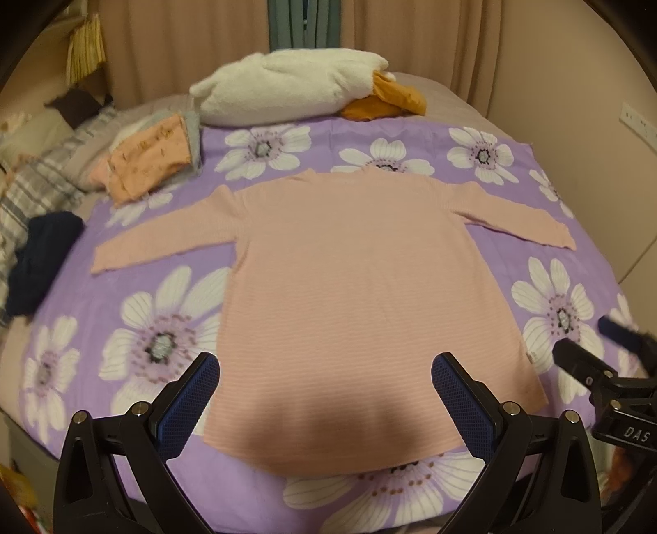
- The surface at (111, 238) nearer to the lens than the surface at (322, 443)?
- no
- The surface at (322, 443) from the surface at (418, 312), distance in millimetres?
- 178 mm
- What's the distance from my viewpoint to the surface at (295, 437) in millimetres?
- 209 mm
- From the camera, how far is the surface at (453, 266) in millimetres?
- 315 mm
- Next: the surface at (319, 415) or the surface at (418, 312), which is closer to the camera?
- the surface at (319, 415)
- please estimate depth for the surface at (503, 356)
Give it in millimetres.
- 245 mm
- I want to know how far the surface at (111, 238) is from the surface at (319, 415). Give it in millimetres.
- 551 mm
